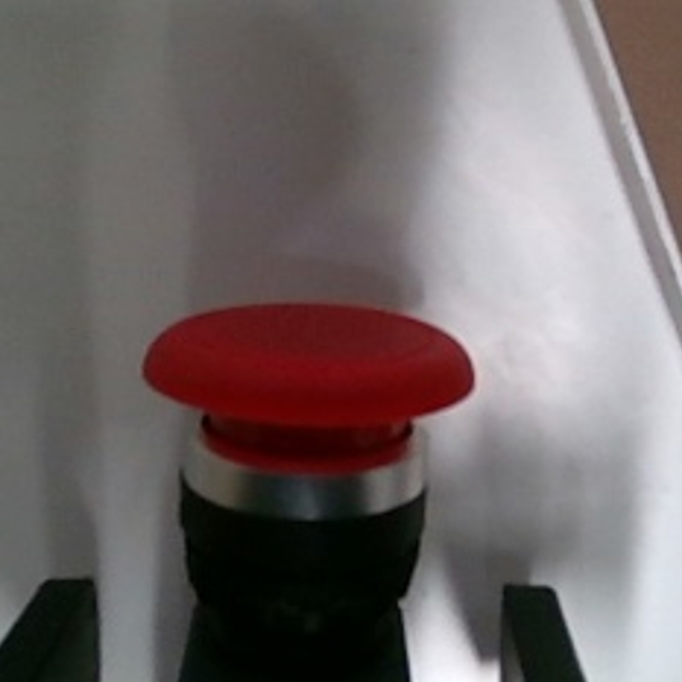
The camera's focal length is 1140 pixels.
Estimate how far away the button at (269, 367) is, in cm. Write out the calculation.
Real size ≈ 3.9 cm
Opposite edges: (144, 367), (472, 367)
Size in pixels = 472 − 144 = 328 px
Depth = focal length × real size / size in pixels = 1140 × 3.9 / 328 = 13.6 cm
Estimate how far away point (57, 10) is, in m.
0.150
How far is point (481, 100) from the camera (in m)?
0.155
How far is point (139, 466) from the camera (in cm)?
15.9
